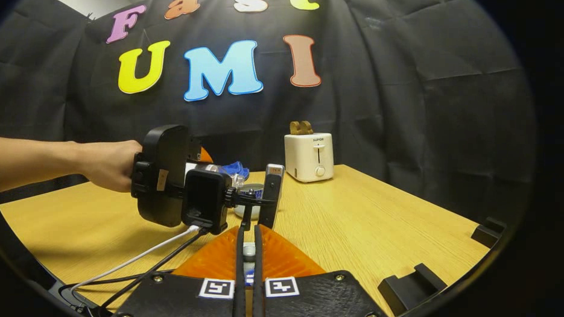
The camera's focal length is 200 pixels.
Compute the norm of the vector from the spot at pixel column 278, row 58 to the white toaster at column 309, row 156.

21.0 inches

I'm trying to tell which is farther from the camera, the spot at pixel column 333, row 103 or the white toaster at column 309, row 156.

The spot at pixel column 333, row 103

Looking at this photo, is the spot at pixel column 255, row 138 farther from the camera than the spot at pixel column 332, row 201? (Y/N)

Y

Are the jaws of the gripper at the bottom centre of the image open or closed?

Closed, or nearly so.

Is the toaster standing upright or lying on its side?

The toaster is standing upright.

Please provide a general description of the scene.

A light wooden table stands before a black fabric backdrop decorated with large colourful letters. A white appliance with brown slices protruding from its top rests towards the back of the table. On the left, a person's arm reaches in to hold a black hand-held device with cables attached.

